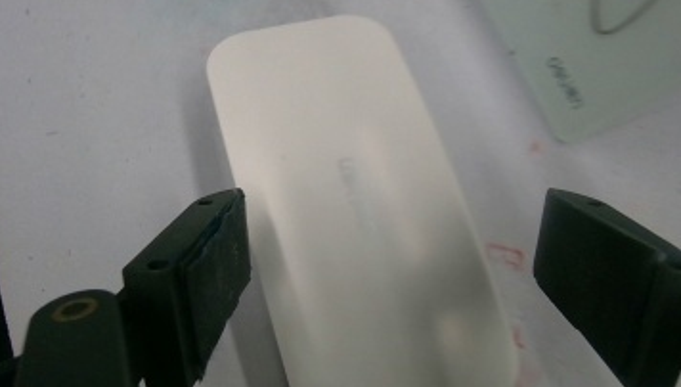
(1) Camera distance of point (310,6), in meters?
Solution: 0.170
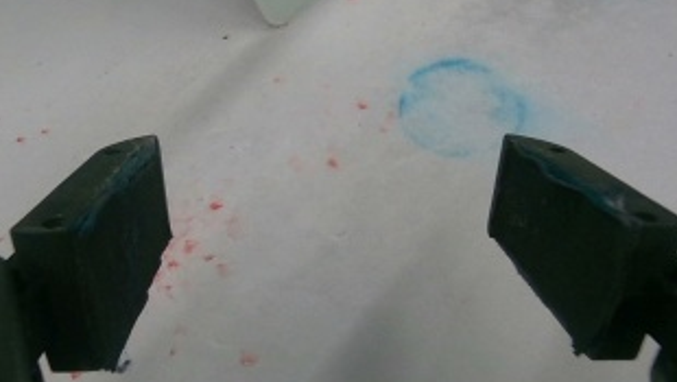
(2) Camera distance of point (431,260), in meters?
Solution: 0.151
